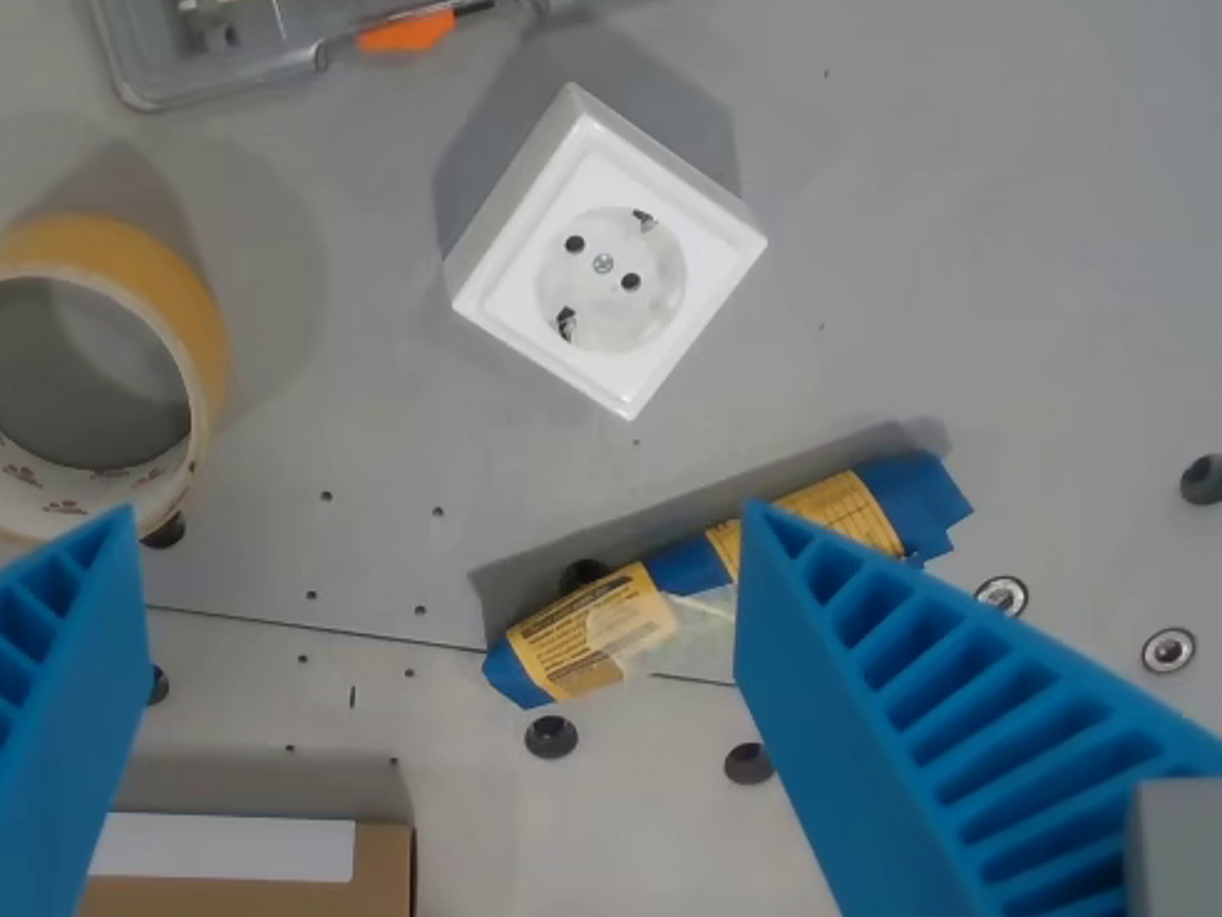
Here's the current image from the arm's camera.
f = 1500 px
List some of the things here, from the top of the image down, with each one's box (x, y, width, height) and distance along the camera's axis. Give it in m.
white power socket: [445, 84, 322, 336]; 0.409 m
blue plastic roll: [484, 452, 487, 256]; 0.452 m

